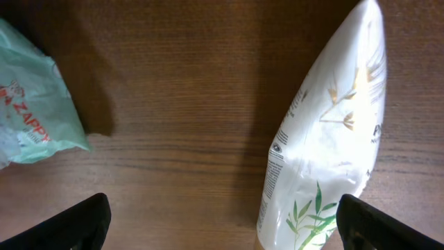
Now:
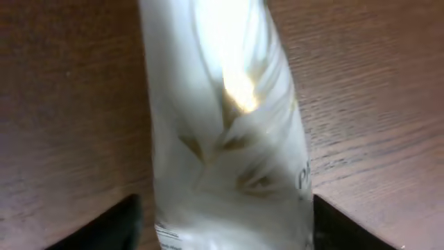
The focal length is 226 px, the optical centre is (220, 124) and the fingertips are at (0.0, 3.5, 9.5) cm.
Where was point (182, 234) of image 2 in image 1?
[291, 149]
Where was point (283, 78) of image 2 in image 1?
[382, 75]
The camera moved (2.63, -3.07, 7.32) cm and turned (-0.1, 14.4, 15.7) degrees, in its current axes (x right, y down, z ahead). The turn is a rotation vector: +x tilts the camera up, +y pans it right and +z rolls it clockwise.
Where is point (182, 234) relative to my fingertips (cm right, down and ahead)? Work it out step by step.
Same point in image 1: (291, 149)
Lens distortion: small
Corrected for the turn = (291, 149) rotated by (0.1, -14.4, -15.7) degrees = (236, 136)
Disparity in y = 136 − 234 = -98 px
Pixels from centre = 136 − 124 = 12 px
Depth = (focal length × move down − pixels from centre × move ahead) ÷ disparity = (226 × (-3.07) − 12 × 7.32) ÷ (-98) = (-693.82 − 87.84) ÷ (-98) = -781.66 ÷ (-98) = 8.0 cm
Right of the camera = (x − centre x) × depth ÷ focal length = (182 − 220) × 8.0 ÷ 226 = -1.3 cm
Down from the camera = (y − centre y) × depth ÷ focal length = (234 − 124) × 8.0 ÷ 226 = 3.9 cm
From the fingertips = (right, down, depth) − fingertips = (-1.3, 3.9, 8.0) − (0.0, 3.5, 9.5) = (-1.3, 0.4, -1.5) cm
Would closing now pinch that exact spot? yes
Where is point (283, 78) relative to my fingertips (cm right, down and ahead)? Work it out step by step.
Same point in image 1: (382, 75)
Lens distortion: small, but the point shifts too little to triangulate reliably
Depth by eye ≈ 9.6 cm
Right of the camera = (x − centre x) × depth ÷ focal length = (283 − 220) × 9.6 ÷ 226 = 2.7 cm
Down from the camera = (y − centre y) × depth ÷ focal length = (78 − 124) × 9.6 ÷ 226 = -2.0 cm
From the fingertips = (right, down, depth) − fingertips = (2.7, -2.0, 9.6) − (0.0, 3.5, 9.5) = (2.7, -5.5, 0.1) cm
Would closing now pinch that exact spot? no
